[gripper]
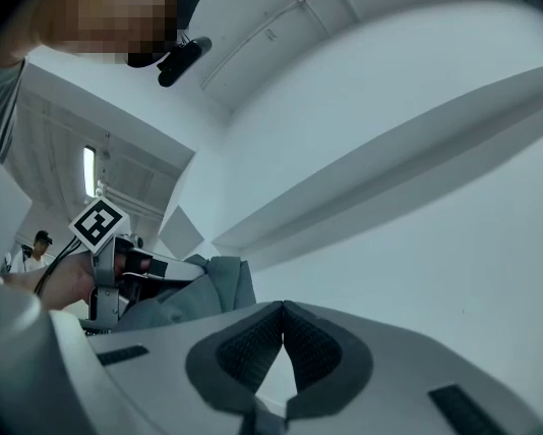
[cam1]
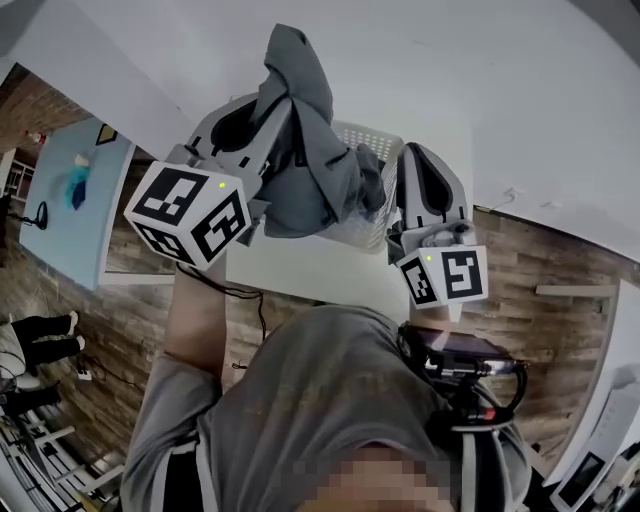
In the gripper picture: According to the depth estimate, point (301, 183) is 44.6 cm from the camera.
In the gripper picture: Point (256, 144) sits 73.4 cm from the camera.
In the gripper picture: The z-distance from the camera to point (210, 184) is 87.4 cm.
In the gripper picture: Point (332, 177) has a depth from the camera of 43.4 cm.
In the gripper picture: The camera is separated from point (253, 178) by 61.9 cm.
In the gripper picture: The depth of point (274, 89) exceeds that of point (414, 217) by 68.2 cm.
